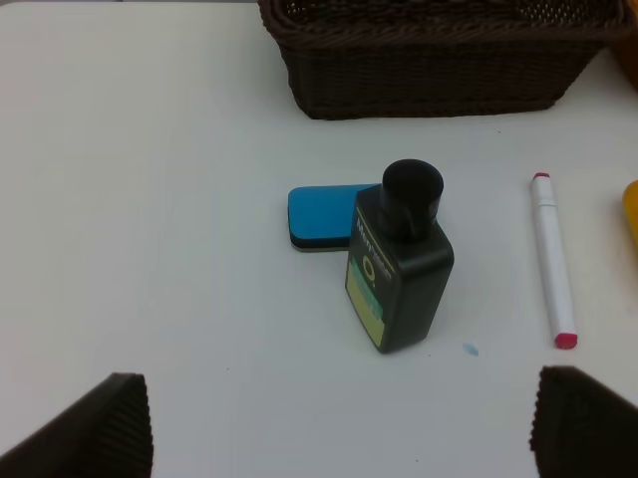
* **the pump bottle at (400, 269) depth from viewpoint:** 32.2 centimetres
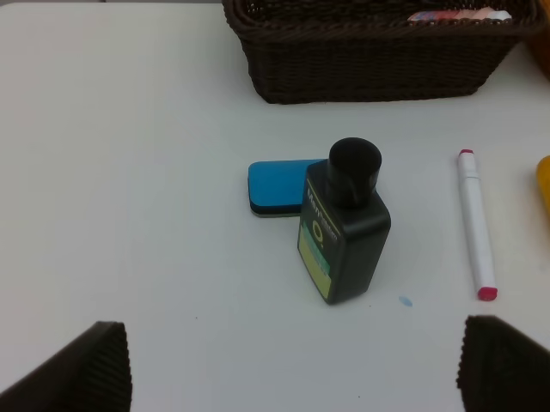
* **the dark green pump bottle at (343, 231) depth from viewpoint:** 32.4 centimetres
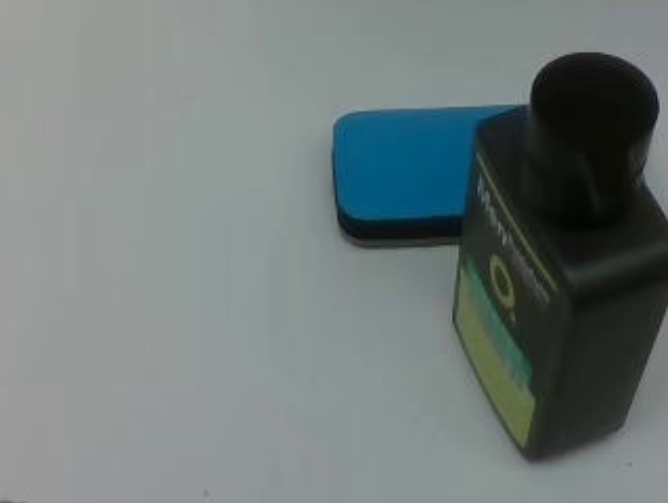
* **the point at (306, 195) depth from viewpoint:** 45.8 centimetres
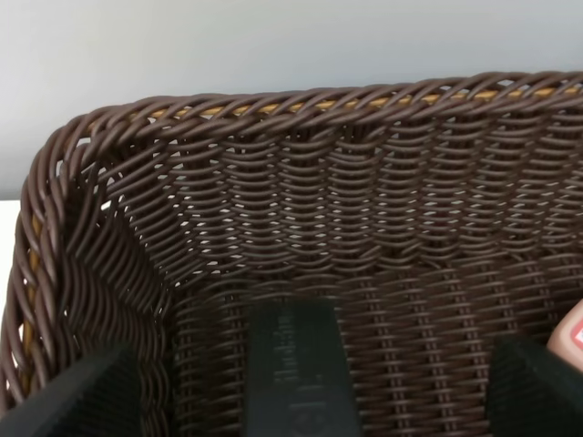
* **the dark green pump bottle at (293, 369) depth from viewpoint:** 17.3 centimetres
